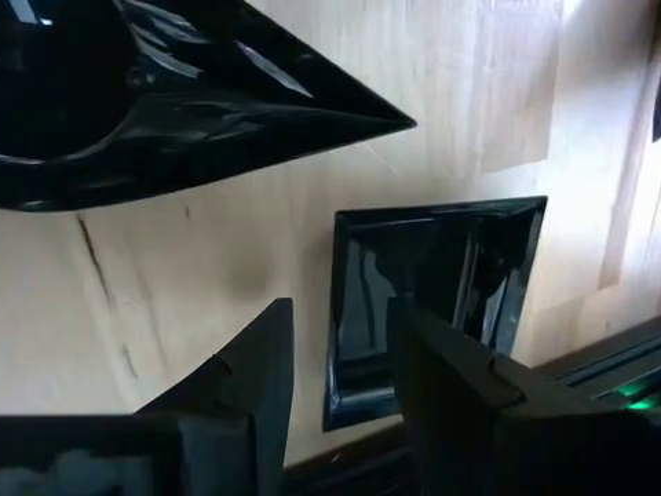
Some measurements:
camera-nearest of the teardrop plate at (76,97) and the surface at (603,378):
The teardrop plate at (76,97).
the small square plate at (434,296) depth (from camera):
14 centimeters.
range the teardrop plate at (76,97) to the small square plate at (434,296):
11 centimeters.
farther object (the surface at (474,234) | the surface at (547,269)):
The surface at (547,269).
